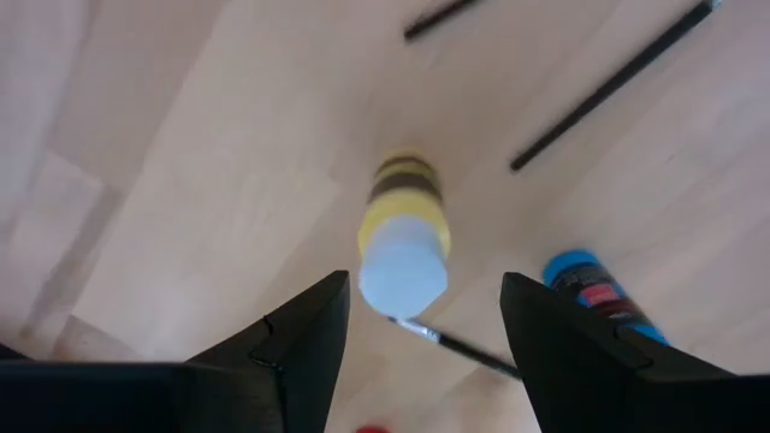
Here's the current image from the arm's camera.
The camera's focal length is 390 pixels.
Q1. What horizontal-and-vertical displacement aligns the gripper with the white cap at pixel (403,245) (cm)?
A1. 0.6 to the left and 1.0 up

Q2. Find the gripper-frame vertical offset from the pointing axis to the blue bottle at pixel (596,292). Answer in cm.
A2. 3.9 down

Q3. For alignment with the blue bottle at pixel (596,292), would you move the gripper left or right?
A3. right

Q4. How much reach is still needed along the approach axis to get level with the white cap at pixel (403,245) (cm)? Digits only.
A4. 0.7

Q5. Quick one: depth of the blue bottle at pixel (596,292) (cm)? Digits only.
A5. 18.2

